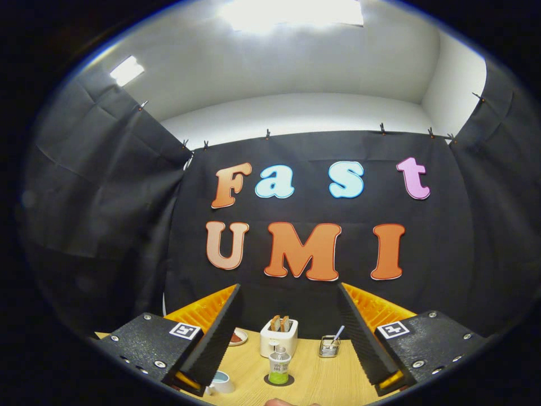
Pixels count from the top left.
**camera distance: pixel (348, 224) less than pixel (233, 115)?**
yep

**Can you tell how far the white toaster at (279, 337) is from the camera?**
Close to 458 mm.

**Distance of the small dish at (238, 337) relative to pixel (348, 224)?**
Around 777 mm.

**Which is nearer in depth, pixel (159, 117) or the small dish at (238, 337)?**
The small dish at (238, 337) is in front.

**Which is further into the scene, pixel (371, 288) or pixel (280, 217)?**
Pixel (280, 217), by depth.

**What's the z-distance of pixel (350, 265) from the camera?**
Estimated at 683 mm.

